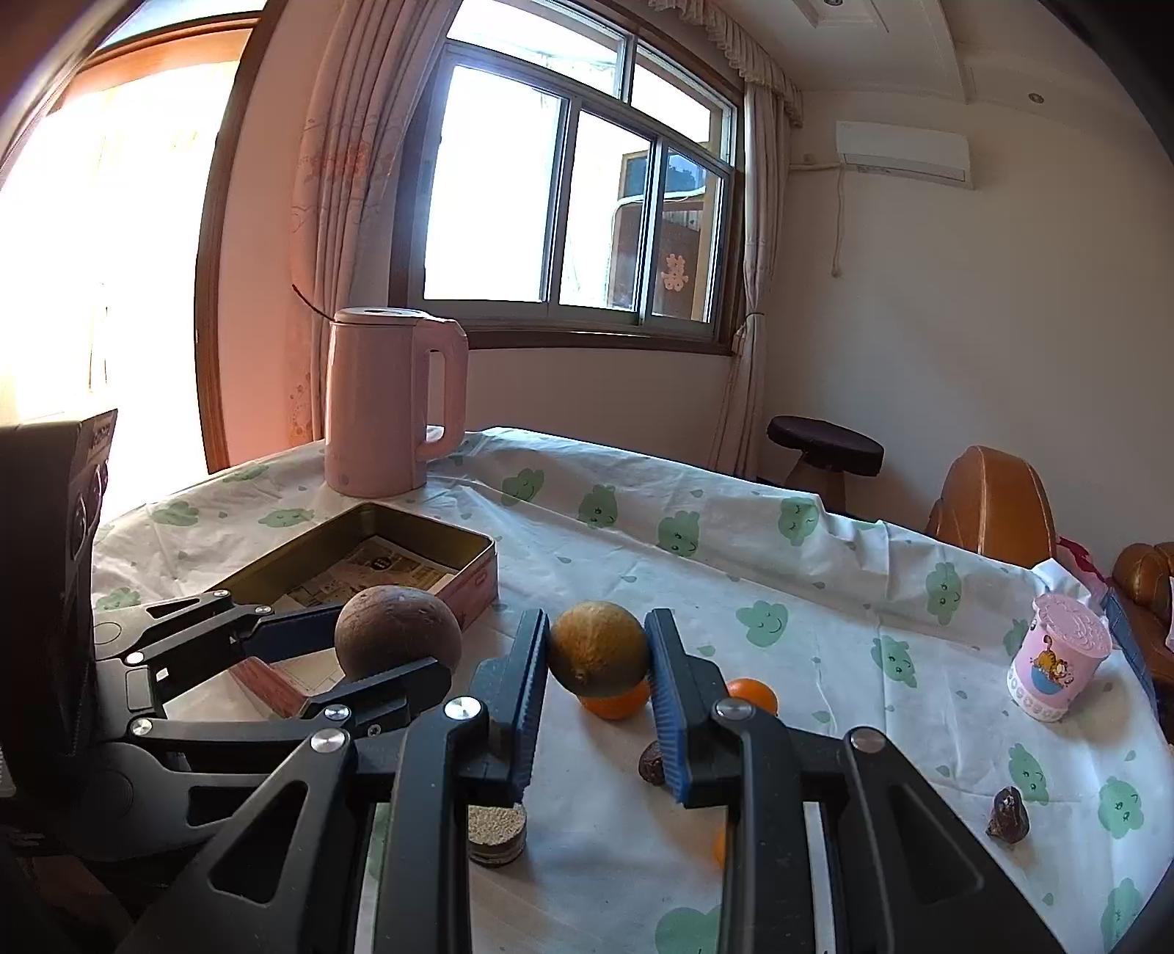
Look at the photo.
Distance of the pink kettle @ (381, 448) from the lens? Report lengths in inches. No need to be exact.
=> roughly 19 in
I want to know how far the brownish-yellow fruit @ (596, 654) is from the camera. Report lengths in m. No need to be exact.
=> roughly 0.10 m
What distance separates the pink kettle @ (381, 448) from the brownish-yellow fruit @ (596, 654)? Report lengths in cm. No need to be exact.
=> roughly 47 cm
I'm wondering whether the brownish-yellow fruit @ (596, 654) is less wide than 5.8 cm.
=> yes
